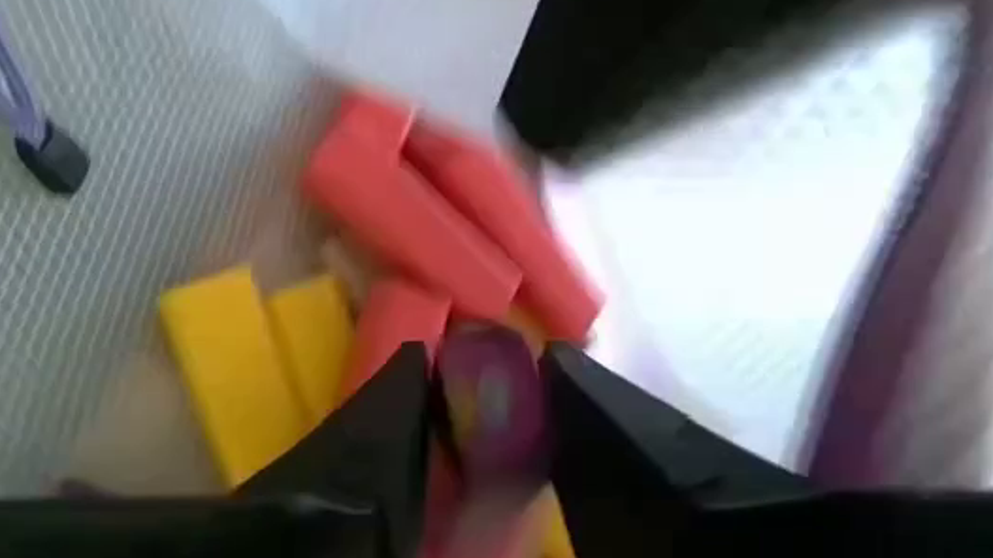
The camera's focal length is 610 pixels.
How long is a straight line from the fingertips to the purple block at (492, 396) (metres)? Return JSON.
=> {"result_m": 0.018}
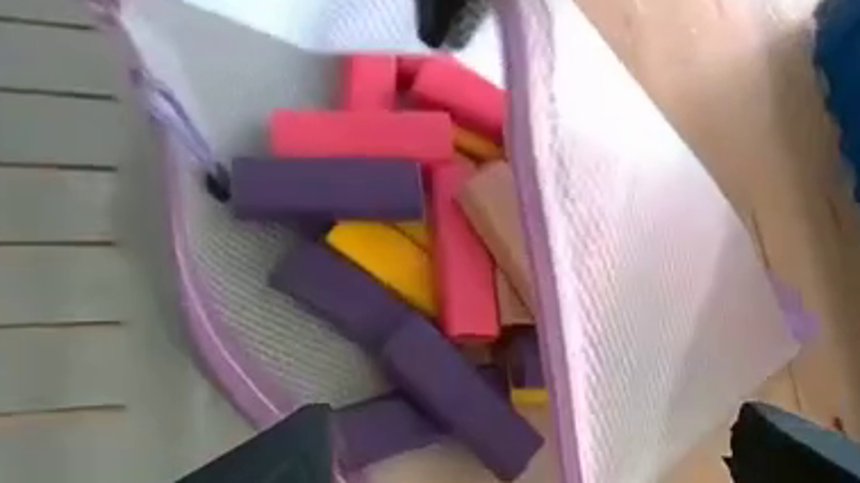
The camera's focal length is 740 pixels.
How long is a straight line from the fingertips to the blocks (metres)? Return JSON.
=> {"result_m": 0.201}
